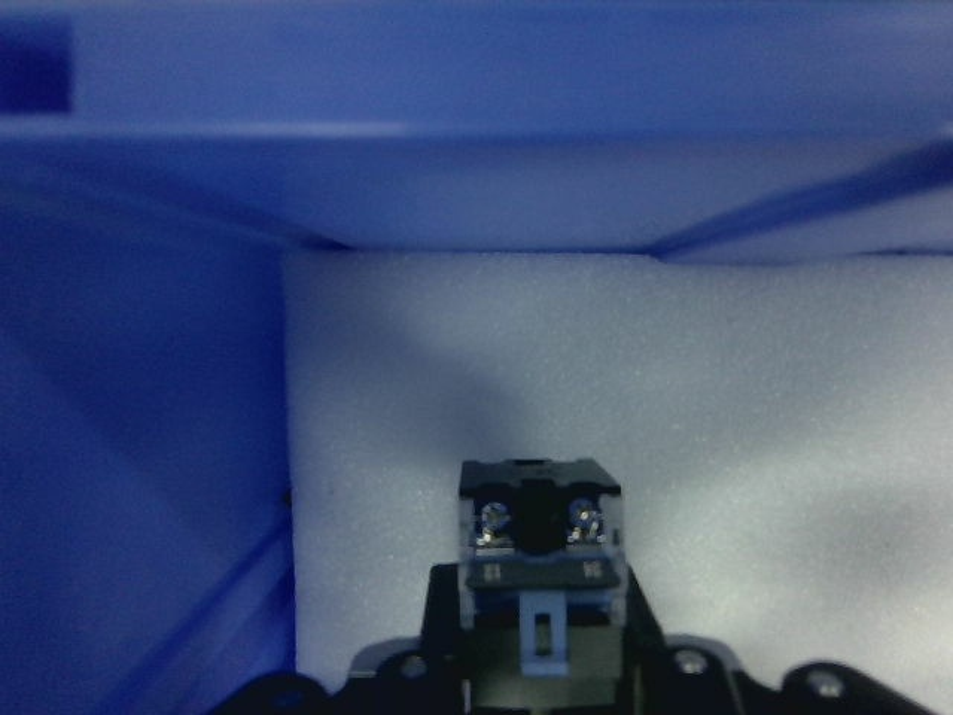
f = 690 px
Q1. If I want the jaws centered on the bin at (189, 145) vertically in the wrist view, how far up or down do I go? Answer in mm.
A1. up by 88 mm

Q2. Looking at the image, how far left or right of the fingertips is the bin? Answer in mm.
A2. left by 39 mm

